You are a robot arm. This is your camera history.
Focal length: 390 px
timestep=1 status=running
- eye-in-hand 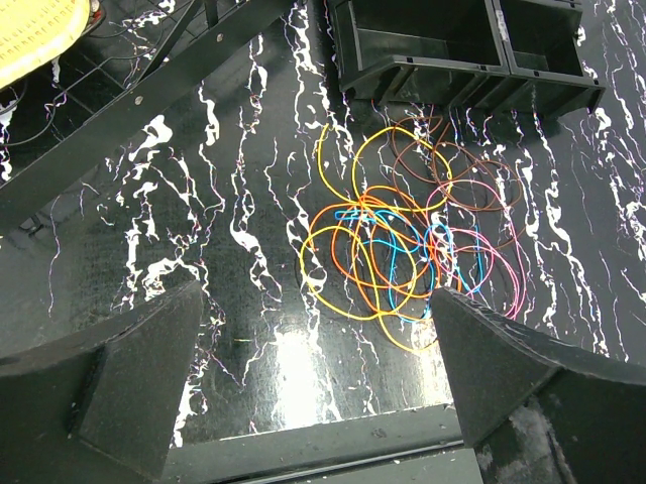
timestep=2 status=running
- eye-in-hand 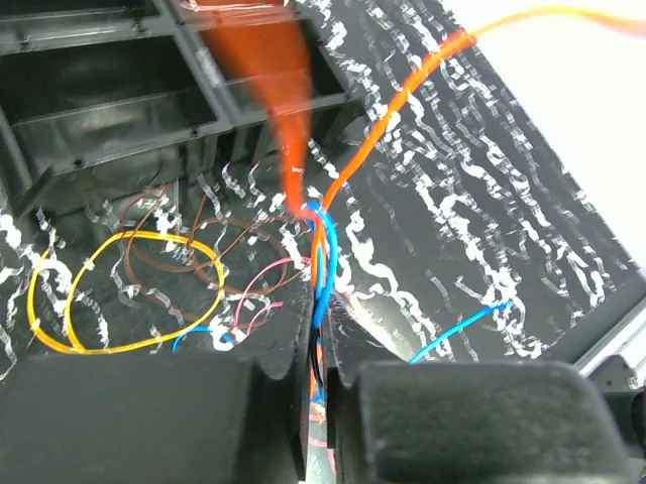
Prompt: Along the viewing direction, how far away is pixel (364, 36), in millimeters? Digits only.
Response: 561

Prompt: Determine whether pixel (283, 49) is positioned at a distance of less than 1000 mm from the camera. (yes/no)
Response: Yes.

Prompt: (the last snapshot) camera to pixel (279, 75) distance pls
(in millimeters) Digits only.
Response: 476

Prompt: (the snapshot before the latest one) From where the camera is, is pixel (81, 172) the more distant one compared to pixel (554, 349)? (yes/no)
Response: Yes.

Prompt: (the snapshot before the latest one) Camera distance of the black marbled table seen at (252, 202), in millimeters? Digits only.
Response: 391

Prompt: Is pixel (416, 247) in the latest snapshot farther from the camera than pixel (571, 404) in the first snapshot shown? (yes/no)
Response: Yes.

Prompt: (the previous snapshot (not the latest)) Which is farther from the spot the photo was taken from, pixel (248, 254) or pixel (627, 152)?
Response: pixel (627, 152)

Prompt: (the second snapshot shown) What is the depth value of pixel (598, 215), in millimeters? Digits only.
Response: 586

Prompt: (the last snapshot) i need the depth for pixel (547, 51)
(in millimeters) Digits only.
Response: 613

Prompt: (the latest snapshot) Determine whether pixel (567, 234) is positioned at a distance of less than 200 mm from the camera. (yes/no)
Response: No.

